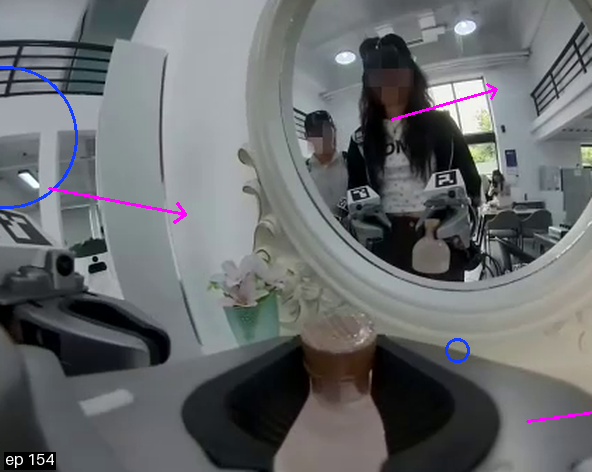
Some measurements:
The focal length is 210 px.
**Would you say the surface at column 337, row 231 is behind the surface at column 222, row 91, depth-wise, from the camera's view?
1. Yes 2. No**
2. No

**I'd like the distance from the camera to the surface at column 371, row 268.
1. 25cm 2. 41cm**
1. 25cm

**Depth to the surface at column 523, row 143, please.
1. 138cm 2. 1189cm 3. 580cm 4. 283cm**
4. 283cm

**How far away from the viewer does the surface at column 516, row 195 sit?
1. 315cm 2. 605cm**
1. 315cm

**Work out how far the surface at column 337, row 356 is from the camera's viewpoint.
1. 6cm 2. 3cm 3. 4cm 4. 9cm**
4. 9cm

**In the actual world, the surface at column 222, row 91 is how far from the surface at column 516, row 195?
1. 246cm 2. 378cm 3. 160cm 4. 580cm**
4. 580cm

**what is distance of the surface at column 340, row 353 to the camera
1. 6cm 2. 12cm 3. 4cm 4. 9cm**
4. 9cm

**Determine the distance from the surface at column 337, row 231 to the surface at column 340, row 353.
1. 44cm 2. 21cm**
2. 21cm

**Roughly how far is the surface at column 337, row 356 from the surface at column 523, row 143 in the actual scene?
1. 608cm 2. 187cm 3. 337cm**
1. 608cm

